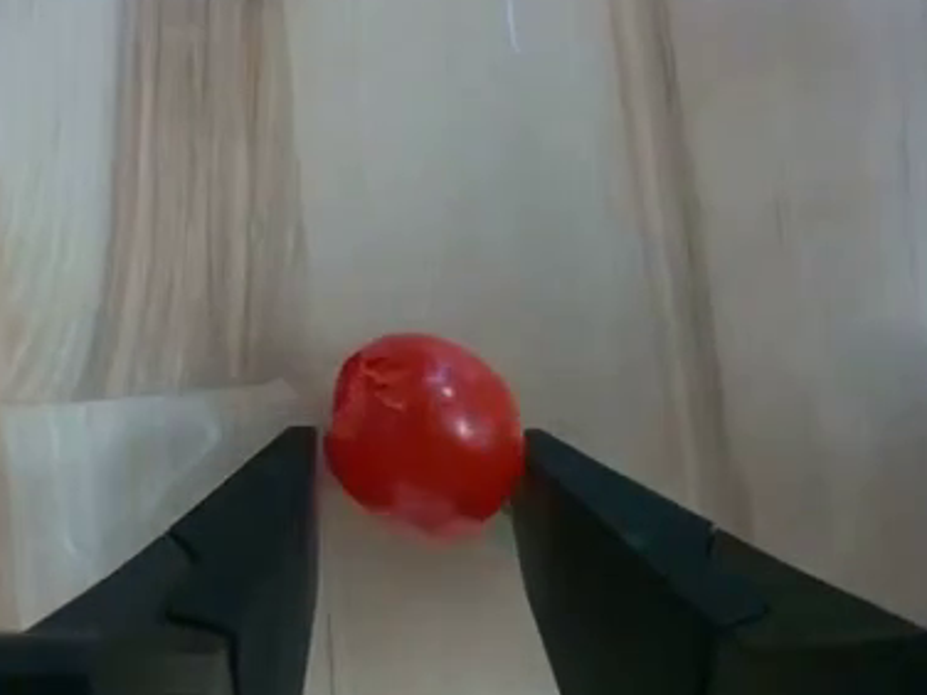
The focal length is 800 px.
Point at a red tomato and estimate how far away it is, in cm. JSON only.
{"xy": [425, 452], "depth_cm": 9.2}
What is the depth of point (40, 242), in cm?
10.3
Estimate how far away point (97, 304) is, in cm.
10.3
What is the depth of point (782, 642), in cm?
5.5
